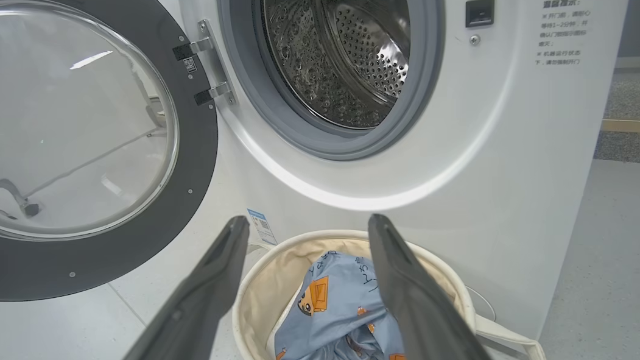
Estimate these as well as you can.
Depth of the spot at pixel (509,287) from the viewer, in millimetres? Use a full sentence.
=> From the viewpoint of this photo, the spot at pixel (509,287) is 376mm away.
What's the depth to the washing machine door at (195,162), in millimetres? Use a full sentence.
=> The range from the camera to the washing machine door at (195,162) is 505mm.
Which lies at a shorter distance from the camera: the spot at pixel (17,329) or the spot at pixel (99,241)? Use a full sentence.
=> Between the spot at pixel (17,329) and the spot at pixel (99,241), the one more in the foreground is the spot at pixel (99,241).
Does the camera see the spot at pixel (392,146) from a shorter distance than the drum at (346,53)? (yes/no)
=> Yes.
